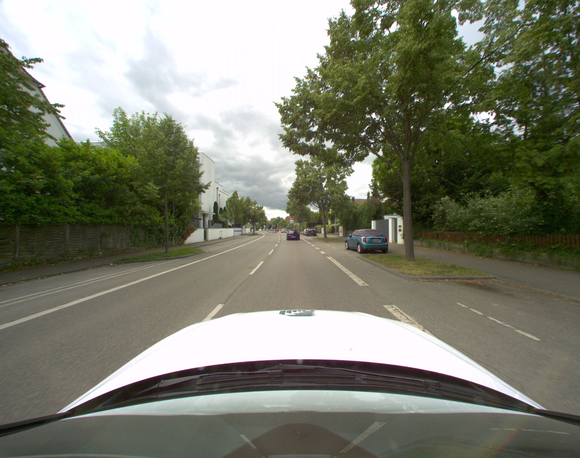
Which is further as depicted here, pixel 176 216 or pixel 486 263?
pixel 176 216

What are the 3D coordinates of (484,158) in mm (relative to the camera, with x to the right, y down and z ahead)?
(6983, -2491, 7944)

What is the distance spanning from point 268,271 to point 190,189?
31.3 ft

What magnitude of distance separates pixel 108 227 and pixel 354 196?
5772cm

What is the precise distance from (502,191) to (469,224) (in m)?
1.99

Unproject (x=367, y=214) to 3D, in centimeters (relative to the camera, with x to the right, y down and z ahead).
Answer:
(794, -145, 2344)

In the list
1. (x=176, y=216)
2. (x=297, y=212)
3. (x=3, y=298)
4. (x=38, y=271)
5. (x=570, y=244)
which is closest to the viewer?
(x=3, y=298)

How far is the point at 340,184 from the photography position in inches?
988

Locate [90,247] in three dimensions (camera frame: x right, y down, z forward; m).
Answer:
(-10.61, 1.02, 11.33)

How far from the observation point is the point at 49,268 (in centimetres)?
860

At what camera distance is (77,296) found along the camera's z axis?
5.32m

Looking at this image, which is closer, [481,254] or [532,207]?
[532,207]

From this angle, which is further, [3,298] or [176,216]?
[176,216]

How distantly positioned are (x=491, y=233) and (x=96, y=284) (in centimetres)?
1497

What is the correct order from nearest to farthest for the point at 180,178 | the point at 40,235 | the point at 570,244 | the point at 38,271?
the point at 570,244 → the point at 38,271 → the point at 40,235 → the point at 180,178

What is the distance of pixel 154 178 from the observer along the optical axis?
12.3m

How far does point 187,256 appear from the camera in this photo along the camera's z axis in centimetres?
1291

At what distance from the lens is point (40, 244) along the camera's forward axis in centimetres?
902

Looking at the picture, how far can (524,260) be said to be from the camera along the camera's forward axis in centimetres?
810

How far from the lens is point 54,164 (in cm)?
907

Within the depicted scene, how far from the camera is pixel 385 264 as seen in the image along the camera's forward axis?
8.28 m

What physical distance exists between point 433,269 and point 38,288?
38.9 ft

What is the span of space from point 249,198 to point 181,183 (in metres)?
41.5
